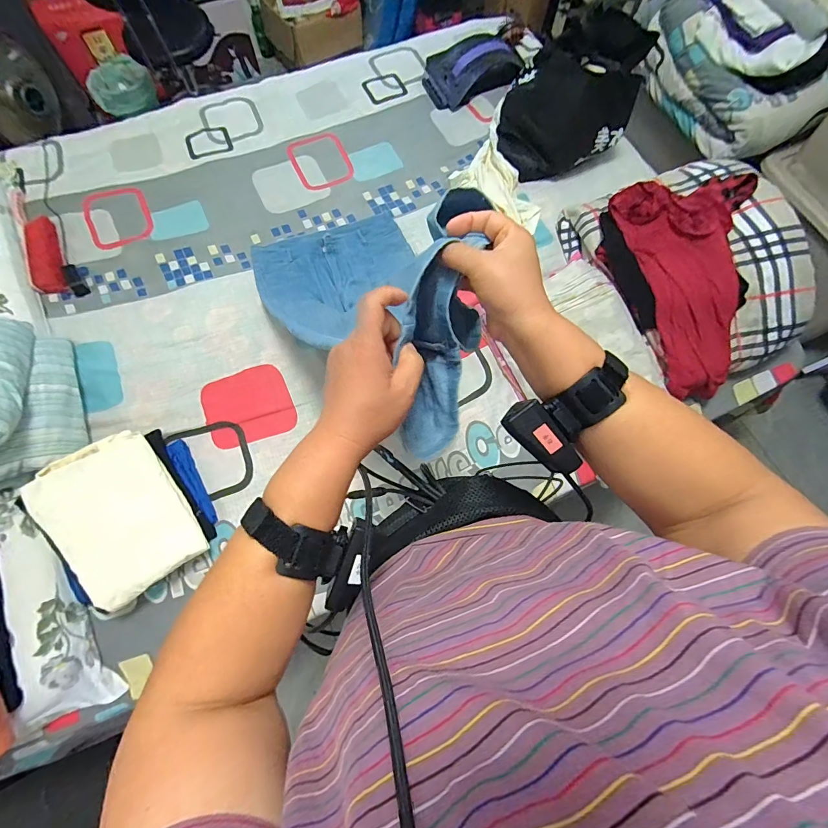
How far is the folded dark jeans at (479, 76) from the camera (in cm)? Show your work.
Edge pixels: (425, 91), (515, 48)
True size ≈ 33.6 cm
Size in the image = √((515 - 425)² + (91 - 48)²) = 100 px
Focal length ≈ 400 px
Distance = focal length · true size / size in the image = 400 · 33.6 / 100 = 134.4 cm
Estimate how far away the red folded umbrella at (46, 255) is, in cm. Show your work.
Edge pixels: (37, 217), (52, 294)
True size ≈ 21.2 cm
Size in the image = √((52 - 37)² + (294 - 217)²) = 78 px
Distance = focal length · true size / size in the image = 400 · 21.2 / 78 = 108.7 cm
